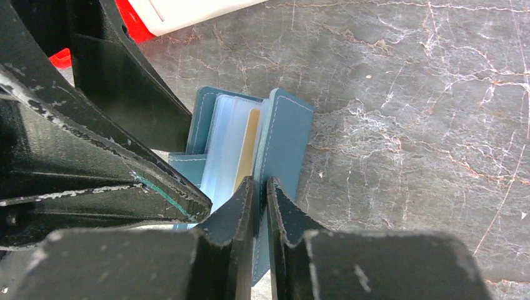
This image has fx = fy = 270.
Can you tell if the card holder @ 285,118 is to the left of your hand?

No

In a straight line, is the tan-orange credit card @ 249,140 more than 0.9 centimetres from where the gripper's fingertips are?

Yes

